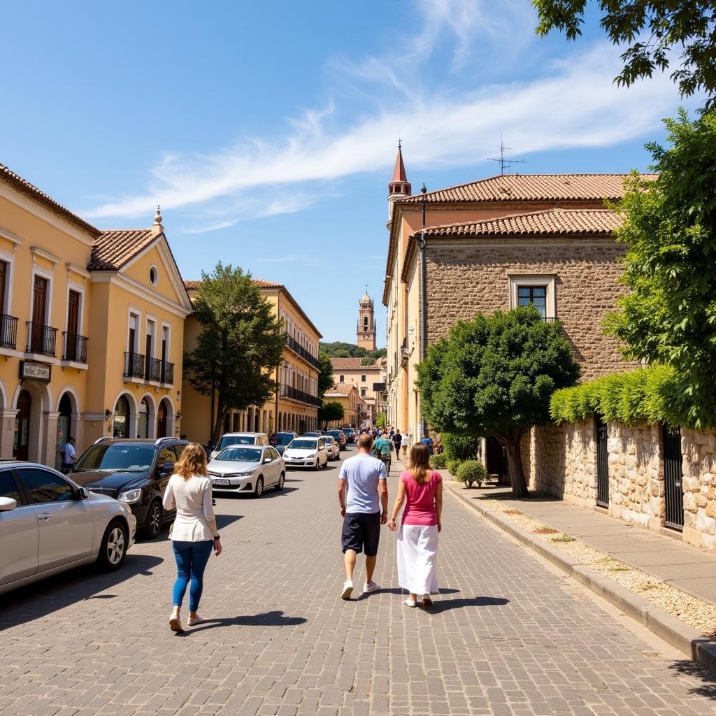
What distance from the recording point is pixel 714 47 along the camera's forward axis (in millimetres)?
6227

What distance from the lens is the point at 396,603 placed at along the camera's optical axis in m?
7.07

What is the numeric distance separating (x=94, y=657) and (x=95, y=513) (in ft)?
10.9

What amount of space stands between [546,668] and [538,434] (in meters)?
14.9

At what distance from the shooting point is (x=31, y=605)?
7008 millimetres

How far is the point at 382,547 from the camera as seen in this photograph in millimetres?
10859

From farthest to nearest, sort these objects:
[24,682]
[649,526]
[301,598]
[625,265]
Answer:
1. [649,526]
2. [625,265]
3. [301,598]
4. [24,682]

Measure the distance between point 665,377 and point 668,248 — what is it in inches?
160

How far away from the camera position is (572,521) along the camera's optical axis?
41.8ft

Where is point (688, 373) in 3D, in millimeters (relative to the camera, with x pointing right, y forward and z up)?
(3376, 6836, -161)

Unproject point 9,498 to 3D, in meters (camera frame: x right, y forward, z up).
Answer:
(-3.38, 6.49, -1.37)

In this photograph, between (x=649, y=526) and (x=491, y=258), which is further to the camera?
(x=491, y=258)

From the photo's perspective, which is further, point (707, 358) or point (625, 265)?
point (625, 265)

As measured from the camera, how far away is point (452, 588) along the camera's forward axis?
306 inches

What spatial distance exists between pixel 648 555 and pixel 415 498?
4059 mm

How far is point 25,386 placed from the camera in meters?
21.6

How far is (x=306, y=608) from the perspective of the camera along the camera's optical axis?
673 cm

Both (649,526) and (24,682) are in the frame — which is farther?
(649,526)

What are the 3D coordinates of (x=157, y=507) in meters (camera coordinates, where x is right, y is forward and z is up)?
(-3.50, 11.68, -2.61)

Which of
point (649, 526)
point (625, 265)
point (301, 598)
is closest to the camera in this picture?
point (301, 598)

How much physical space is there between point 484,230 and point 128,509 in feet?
69.7

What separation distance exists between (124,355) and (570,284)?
18.4m

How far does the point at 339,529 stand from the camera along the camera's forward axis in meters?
12.6
